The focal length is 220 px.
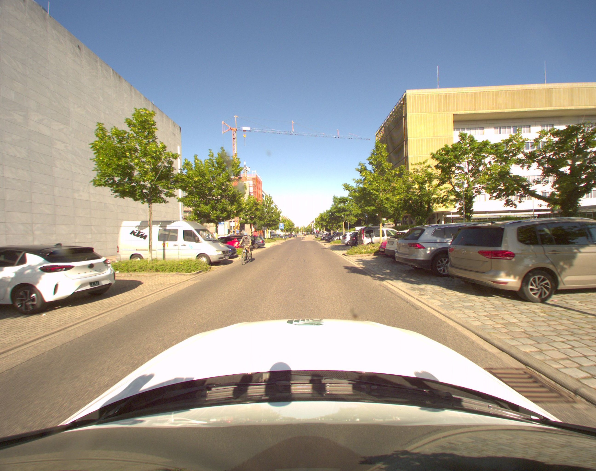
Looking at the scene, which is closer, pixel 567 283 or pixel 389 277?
pixel 567 283

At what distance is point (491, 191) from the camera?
546 inches

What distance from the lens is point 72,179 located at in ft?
49.6

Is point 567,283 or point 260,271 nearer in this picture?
point 567,283

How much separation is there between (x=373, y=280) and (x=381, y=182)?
8.53 m

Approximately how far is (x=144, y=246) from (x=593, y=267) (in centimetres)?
1567

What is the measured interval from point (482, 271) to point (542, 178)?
41.9ft

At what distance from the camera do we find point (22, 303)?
547cm

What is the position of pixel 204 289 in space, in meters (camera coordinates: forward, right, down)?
(6.39, -2.80, 1.57)

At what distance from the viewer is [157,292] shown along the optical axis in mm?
6488

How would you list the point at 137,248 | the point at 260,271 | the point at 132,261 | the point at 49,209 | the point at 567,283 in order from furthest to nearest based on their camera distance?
the point at 49,209
the point at 137,248
the point at 132,261
the point at 260,271
the point at 567,283

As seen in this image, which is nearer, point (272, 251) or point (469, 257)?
point (469, 257)

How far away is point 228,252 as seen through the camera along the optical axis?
12.5 m

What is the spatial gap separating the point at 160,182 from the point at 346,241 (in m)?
18.1

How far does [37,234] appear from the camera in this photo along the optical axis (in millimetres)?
13086

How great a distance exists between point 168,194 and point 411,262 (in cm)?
1100

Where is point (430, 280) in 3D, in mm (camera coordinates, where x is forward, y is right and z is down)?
(6510, 3750, 1326)

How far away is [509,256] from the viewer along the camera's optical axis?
4445 mm

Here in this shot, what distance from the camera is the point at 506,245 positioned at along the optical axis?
4503 mm

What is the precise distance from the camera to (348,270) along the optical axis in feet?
28.3

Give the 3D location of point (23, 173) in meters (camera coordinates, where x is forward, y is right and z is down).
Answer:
(12.44, -15.57, -3.34)

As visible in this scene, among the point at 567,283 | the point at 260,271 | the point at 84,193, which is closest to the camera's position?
the point at 567,283

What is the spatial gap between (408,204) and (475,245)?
976 inches
